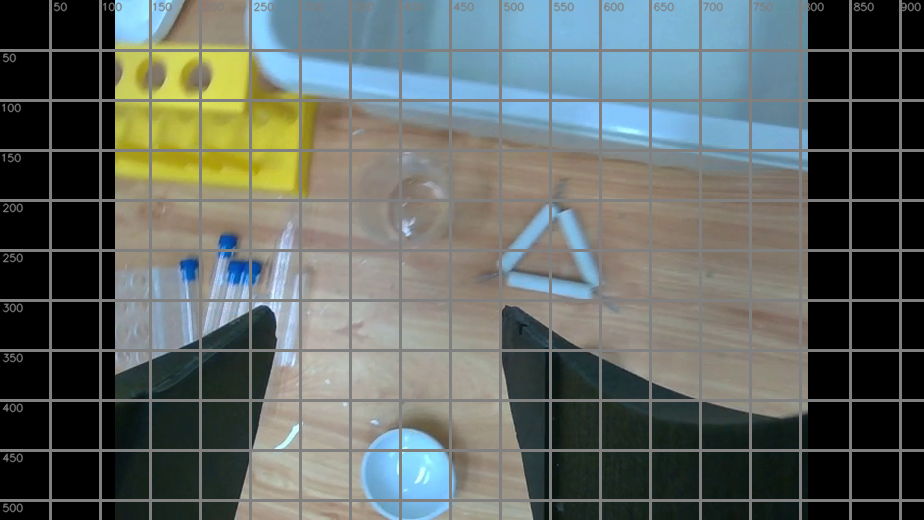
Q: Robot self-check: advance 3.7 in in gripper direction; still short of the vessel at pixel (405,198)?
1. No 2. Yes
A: 2
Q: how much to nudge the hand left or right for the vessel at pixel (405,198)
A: right by 0.2 in
